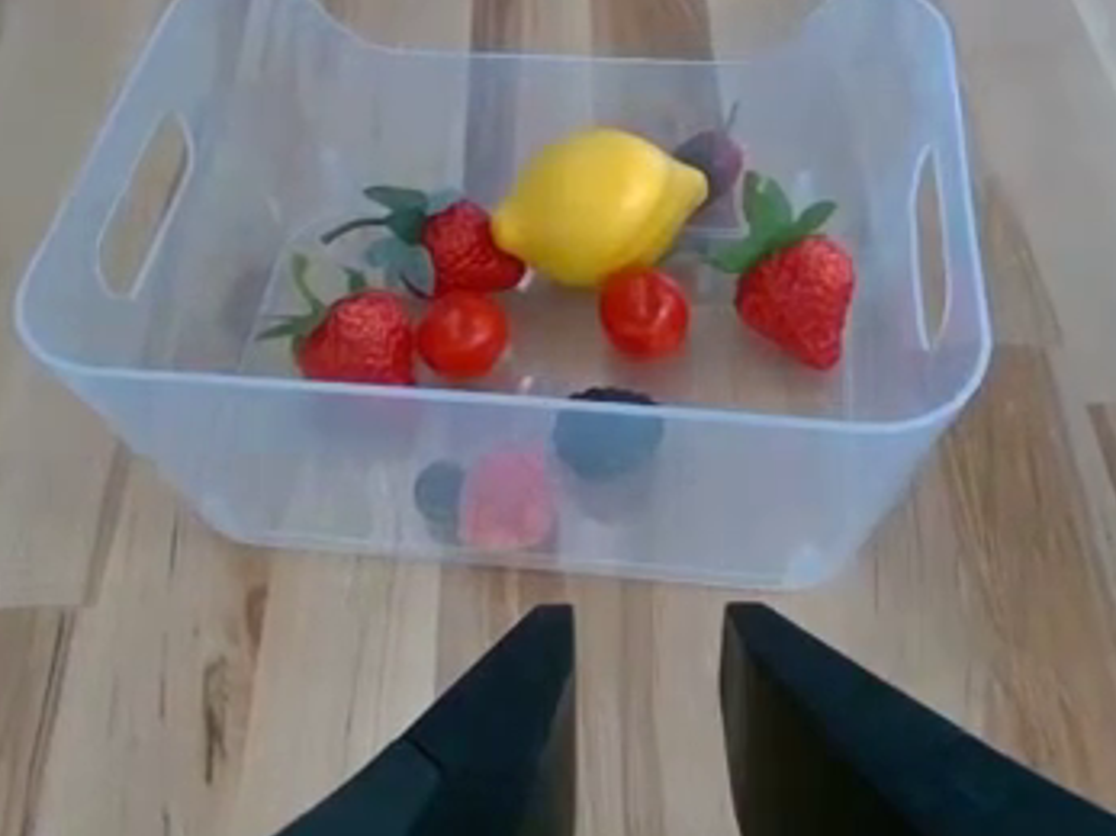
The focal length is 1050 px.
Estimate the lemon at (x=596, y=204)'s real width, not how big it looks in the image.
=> I'd say 4.5 cm.
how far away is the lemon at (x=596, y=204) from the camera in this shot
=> Roughly 27.6 cm.
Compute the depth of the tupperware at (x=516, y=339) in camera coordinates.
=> About 30.8 cm.
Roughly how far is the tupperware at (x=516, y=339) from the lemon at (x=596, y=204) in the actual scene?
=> It comes to 5.0 cm.
